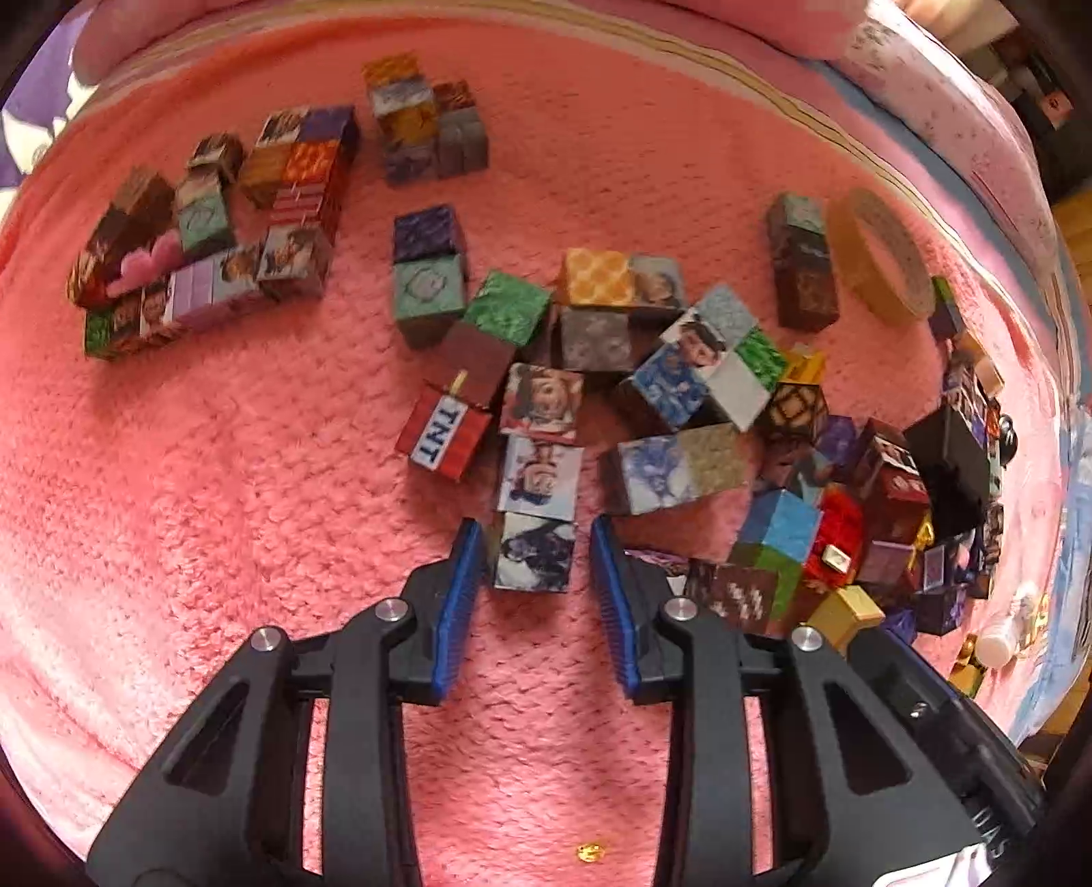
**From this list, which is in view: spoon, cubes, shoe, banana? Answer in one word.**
Cubes

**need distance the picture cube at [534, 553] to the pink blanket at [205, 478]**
11.5 cm

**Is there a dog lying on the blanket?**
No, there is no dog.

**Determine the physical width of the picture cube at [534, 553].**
1.9 cm

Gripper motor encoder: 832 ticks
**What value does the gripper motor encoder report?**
The gripper motor encoder reports 832 ticks.

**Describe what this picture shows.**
A two-fingered gripper with blue pads is held over a pink blanket scattered with small, colourful picture cubes and a roll of tape.

